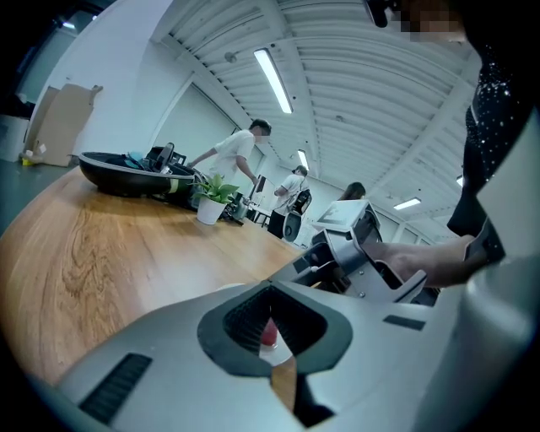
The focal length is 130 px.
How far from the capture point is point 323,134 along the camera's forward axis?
2.405 m

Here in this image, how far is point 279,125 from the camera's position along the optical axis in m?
2.867

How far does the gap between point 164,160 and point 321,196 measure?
14.739ft

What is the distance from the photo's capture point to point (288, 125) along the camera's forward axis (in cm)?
271.2

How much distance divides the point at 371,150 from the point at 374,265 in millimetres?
3086

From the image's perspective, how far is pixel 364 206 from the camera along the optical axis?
0.155 meters

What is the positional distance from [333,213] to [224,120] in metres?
3.842

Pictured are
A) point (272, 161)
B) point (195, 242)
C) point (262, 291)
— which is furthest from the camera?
point (272, 161)

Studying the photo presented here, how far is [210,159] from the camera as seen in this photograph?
306.2 cm

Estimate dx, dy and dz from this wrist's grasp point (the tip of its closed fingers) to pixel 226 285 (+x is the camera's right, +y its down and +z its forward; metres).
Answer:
(-0.087, 0.073, 0.105)

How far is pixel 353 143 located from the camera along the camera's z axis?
2.144 metres

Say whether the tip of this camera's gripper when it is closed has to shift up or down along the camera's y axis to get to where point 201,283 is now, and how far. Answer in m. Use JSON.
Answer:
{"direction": "down", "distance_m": 0.065}

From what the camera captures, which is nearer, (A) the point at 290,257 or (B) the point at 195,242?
(B) the point at 195,242

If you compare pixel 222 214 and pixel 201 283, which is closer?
pixel 201 283

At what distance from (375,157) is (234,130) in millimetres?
3630

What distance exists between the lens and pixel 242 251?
40.2 cm

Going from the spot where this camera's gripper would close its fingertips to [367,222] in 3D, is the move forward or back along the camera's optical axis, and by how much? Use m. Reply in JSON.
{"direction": "forward", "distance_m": 0.052}

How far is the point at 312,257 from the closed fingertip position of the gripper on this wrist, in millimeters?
70

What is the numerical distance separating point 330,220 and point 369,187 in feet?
14.455

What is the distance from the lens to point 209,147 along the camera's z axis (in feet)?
9.376

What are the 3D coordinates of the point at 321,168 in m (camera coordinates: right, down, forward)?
(1.747, -1.646, 3.901)

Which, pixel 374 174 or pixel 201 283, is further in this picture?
pixel 374 174

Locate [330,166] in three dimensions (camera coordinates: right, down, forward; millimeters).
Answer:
(1868, -1569, 3531)

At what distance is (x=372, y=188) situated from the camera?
3.073 metres

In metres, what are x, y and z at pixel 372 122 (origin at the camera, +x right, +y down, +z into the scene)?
(1.669, -1.541, 1.434)

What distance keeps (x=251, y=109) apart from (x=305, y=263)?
149.23 inches

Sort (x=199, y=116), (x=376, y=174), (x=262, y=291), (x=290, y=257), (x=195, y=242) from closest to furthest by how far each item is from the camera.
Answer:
(x=262, y=291) < (x=195, y=242) < (x=290, y=257) < (x=199, y=116) < (x=376, y=174)
